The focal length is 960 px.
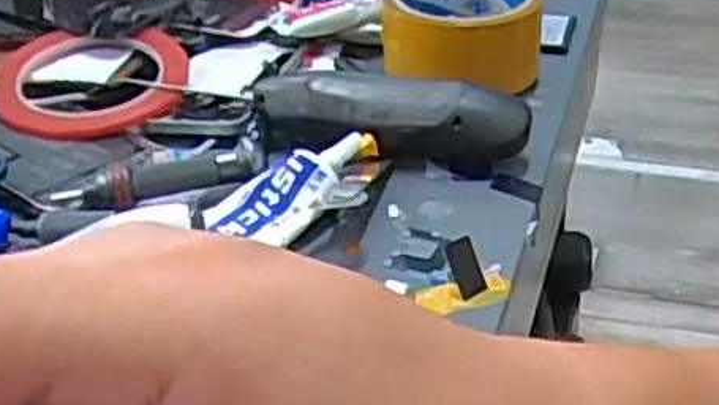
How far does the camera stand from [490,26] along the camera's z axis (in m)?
0.541

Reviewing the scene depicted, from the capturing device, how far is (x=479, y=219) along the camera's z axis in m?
0.450

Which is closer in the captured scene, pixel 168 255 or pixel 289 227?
pixel 168 255

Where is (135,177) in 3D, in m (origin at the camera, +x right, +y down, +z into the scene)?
(-0.104, -0.011, 0.453)

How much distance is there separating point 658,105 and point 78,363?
2281mm

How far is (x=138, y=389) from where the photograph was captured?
0.463 ft

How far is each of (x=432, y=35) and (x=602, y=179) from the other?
1.487 m

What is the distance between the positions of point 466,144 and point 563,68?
16.1cm

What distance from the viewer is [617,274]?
166.8 centimetres

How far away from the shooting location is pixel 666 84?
2398mm

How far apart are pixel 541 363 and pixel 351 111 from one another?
0.311 metres

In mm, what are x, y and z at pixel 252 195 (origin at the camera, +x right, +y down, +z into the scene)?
(-49, -3, 444)

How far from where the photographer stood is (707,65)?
250.2cm

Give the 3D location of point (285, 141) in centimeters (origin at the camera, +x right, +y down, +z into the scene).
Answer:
(-3.9, -3.2, 51.4)

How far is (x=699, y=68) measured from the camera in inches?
98.12

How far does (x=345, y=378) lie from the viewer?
15.0 cm

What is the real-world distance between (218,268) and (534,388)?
72 millimetres

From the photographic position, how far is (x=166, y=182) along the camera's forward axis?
45.9 cm

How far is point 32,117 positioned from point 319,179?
0.181 meters
